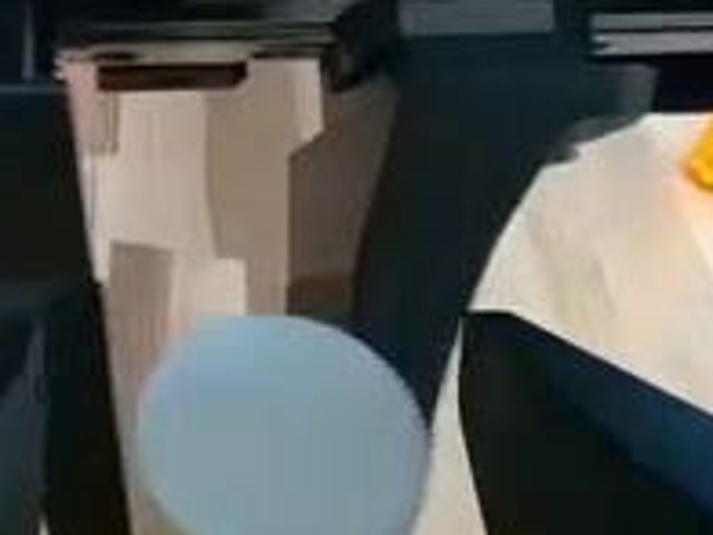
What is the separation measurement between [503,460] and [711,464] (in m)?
0.023

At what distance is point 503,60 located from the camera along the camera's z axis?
0.132 meters

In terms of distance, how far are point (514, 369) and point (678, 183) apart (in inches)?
16.06

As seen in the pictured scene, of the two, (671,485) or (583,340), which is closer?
(671,485)

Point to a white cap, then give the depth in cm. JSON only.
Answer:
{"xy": [271, 442], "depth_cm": 11.1}

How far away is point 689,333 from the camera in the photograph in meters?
0.427

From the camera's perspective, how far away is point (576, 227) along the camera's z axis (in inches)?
17.70

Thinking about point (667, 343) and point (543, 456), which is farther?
point (667, 343)

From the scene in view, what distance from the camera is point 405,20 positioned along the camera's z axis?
13.1cm

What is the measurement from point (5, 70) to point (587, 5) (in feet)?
0.230

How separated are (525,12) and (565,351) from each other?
53 millimetres

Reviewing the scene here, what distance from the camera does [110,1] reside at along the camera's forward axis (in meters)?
0.122

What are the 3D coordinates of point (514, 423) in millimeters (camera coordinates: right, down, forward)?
(12, 12, 98)

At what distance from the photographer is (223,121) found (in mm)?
427

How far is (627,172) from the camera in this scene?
1.586ft

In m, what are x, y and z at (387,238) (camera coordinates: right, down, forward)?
(0.003, -0.004, 0.138)

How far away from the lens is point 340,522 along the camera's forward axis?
0.108 m
